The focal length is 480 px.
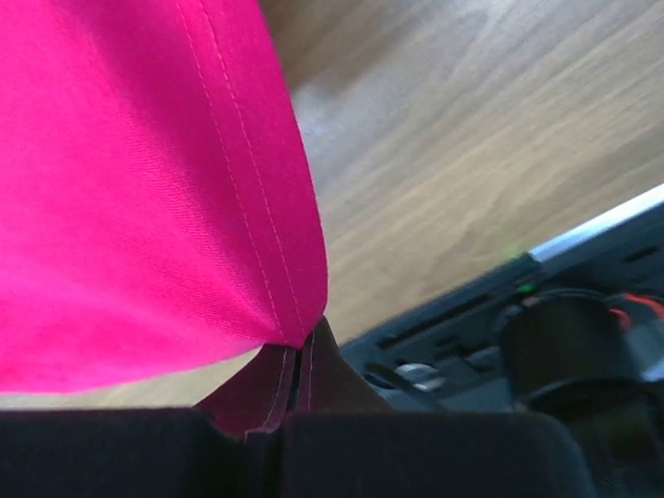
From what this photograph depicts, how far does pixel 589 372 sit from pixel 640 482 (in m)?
0.063

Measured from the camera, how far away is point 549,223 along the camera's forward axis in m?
0.235

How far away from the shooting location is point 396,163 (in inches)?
8.54

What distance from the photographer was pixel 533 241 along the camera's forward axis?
24.3 cm

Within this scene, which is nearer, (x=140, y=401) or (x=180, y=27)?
(x=180, y=27)

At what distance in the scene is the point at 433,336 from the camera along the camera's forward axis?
28.8cm

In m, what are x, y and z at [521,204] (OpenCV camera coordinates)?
(0.091, -0.021, 0.228)

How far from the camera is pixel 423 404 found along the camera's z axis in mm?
332

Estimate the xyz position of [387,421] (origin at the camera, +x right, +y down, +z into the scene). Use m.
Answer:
(0.004, 0.012, 0.033)

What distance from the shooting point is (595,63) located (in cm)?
18.4

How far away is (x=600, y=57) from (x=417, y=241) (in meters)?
0.110

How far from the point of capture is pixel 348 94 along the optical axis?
0.196 meters

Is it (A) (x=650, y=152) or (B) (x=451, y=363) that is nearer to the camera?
(A) (x=650, y=152)

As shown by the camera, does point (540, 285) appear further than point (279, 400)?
Yes

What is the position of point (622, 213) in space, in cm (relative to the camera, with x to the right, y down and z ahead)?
(14.0, -1.7, 23.0)

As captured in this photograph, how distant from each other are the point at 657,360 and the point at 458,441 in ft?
1.100

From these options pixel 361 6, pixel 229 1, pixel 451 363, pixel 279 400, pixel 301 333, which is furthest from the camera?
pixel 451 363

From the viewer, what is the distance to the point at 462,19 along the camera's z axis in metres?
0.176

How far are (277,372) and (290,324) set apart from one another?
3.8cm

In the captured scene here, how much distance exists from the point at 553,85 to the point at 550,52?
0.044 feet

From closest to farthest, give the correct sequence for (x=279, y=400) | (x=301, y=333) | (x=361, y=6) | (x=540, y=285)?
(x=279, y=400), (x=301, y=333), (x=361, y=6), (x=540, y=285)

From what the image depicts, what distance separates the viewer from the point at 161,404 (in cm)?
36.9

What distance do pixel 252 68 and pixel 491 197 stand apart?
128 mm
